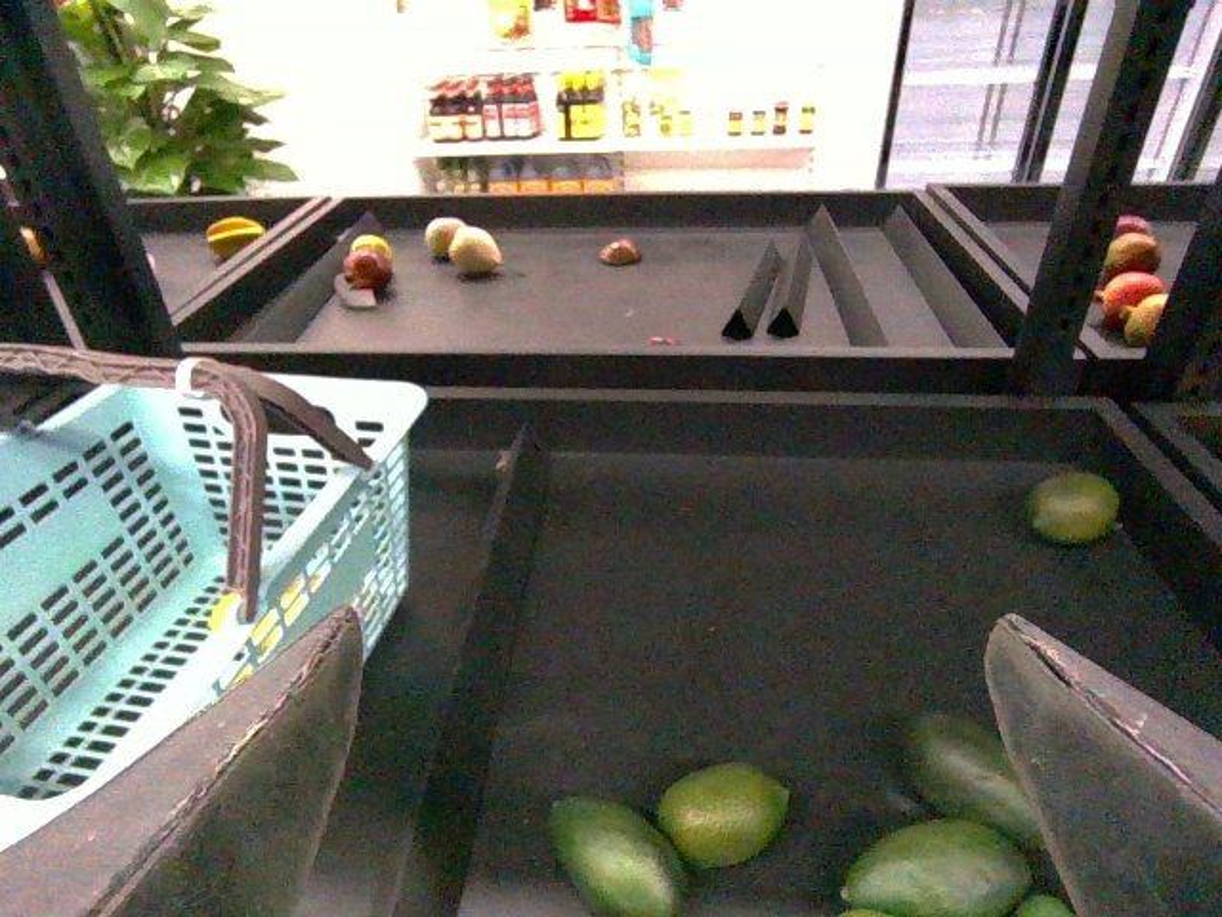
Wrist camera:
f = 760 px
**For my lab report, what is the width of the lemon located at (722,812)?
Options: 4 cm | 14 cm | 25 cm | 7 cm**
7 cm

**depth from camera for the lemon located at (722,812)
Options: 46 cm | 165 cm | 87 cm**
46 cm

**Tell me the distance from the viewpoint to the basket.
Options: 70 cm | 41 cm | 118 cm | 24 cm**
70 cm

